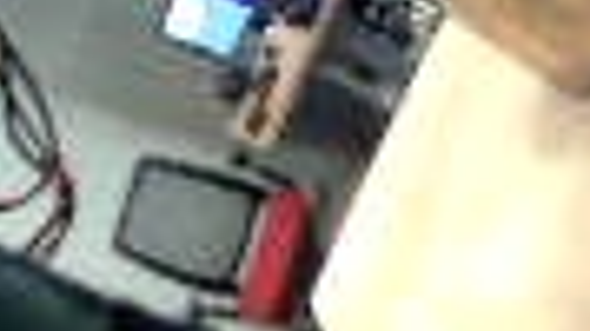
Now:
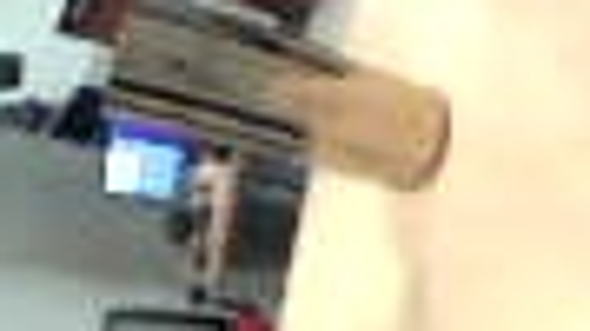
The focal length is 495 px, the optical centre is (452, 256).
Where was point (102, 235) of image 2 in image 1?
[152, 77]
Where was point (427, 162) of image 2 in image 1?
out of view
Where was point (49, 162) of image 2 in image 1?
out of view
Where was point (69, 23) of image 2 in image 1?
out of view
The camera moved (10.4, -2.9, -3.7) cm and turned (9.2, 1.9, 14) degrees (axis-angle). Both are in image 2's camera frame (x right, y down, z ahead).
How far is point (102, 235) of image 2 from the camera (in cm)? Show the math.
Match in image 1: (152, 77)
Lens distortion: too large to triangulate
Depth by eye ≈ 209.8 cm
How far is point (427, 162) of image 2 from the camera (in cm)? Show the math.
Match in image 1: out of view, so can't triangulate
Depth by eye ≈ 43.5 cm
